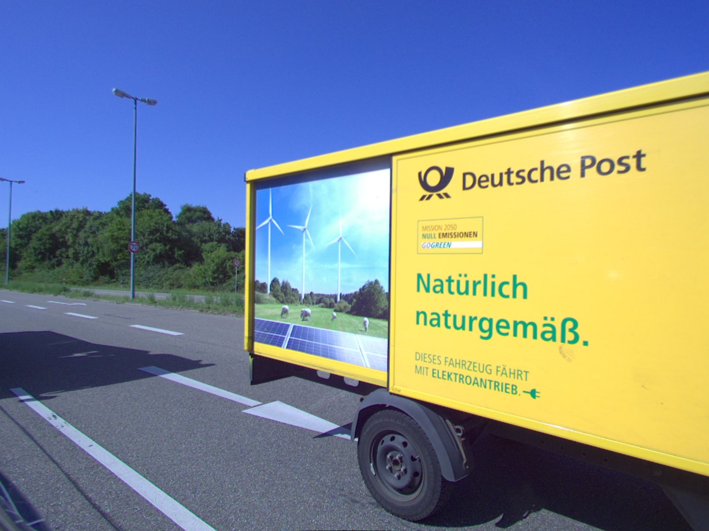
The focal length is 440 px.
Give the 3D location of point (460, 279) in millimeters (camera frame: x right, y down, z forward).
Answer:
(558, 72, 2343)

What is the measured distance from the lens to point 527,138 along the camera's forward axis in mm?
2102

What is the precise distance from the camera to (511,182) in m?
2.16

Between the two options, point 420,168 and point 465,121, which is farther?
point 420,168

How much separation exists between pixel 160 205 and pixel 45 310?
4409 centimetres

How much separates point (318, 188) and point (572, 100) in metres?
1.70

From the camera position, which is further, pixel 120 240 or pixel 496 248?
pixel 120 240

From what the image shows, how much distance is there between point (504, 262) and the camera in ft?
7.23

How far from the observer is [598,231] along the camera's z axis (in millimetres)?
1924

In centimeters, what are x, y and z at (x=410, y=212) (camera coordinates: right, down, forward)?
(32, -30, 257)

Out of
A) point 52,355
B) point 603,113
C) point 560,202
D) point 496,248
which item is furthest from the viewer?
point 52,355

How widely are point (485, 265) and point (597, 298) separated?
0.54 meters

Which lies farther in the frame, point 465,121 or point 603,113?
point 465,121

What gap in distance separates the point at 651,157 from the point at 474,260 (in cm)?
86

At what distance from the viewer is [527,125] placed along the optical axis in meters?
2.09

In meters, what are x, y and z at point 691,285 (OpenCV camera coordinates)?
(1.28, 0.07, 1.70)

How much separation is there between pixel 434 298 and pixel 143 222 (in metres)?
57.6

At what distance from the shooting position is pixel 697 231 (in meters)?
1.70

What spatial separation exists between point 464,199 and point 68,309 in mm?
20699

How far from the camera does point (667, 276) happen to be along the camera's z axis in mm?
1751

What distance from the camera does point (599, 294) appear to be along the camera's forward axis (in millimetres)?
1900

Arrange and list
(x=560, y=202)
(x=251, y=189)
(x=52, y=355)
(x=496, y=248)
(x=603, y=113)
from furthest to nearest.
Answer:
(x=52, y=355) → (x=251, y=189) → (x=560, y=202) → (x=496, y=248) → (x=603, y=113)

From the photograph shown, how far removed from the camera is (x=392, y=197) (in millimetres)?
2704
